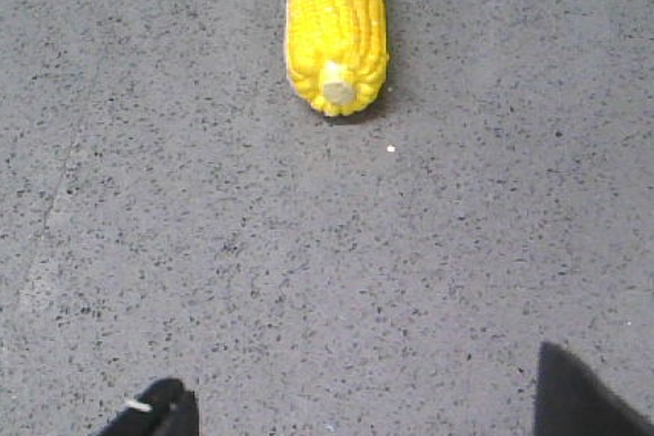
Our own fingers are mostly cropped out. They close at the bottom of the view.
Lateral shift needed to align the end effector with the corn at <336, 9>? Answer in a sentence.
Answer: Lining my fingers up with the corn at <336, 9> takes a sideways move of 1.5 centimetres to the left.
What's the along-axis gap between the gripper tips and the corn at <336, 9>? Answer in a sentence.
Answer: The approach-axis offset between the TCP and the corn at <336, 9> is 26.8 centimetres.
